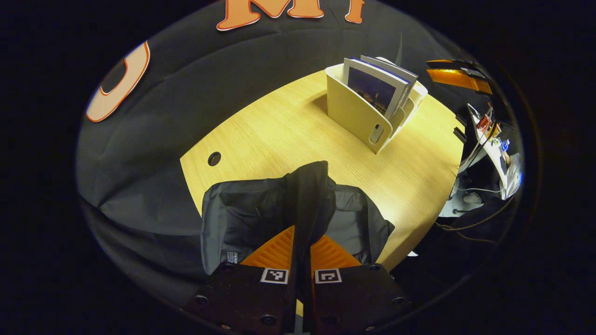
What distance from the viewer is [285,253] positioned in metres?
0.09

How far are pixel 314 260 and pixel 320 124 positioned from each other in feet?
1.47

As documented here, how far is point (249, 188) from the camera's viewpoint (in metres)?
0.35

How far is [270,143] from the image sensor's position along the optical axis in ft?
1.48

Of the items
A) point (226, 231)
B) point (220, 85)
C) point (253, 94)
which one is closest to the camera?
point (226, 231)

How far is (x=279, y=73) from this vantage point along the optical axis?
0.46 meters

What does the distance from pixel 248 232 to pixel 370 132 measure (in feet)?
1.35

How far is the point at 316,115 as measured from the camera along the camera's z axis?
476 mm

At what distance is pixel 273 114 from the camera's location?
501 millimetres

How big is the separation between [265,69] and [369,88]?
357 mm

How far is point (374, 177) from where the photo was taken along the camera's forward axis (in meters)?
0.37

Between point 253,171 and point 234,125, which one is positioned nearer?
point 253,171

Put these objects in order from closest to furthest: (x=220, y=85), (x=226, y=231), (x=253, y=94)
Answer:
(x=226, y=231) → (x=220, y=85) → (x=253, y=94)

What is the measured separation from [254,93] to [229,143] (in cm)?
24.1

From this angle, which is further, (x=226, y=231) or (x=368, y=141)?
(x=368, y=141)

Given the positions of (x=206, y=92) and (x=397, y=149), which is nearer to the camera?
(x=206, y=92)

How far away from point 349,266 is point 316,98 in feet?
1.94

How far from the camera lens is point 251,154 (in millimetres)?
444

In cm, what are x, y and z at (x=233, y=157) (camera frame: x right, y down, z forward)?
(-20.4, -4.9, 44.9)

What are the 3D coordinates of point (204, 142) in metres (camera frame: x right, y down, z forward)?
(-0.366, -0.132, 0.500)

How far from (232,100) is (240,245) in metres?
0.52

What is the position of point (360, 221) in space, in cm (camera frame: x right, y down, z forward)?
(15.0, 13.3, 30.5)

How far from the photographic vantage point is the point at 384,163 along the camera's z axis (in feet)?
1.24
